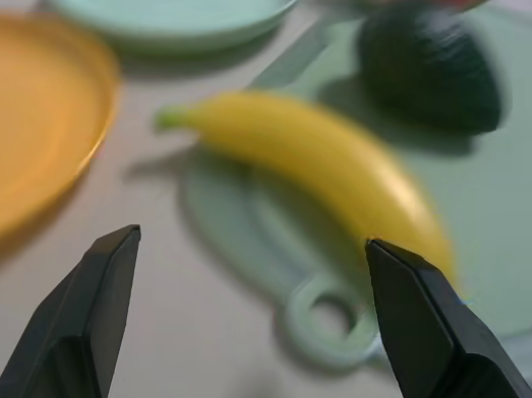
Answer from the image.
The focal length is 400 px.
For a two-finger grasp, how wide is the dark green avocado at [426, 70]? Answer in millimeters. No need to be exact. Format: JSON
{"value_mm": 77}
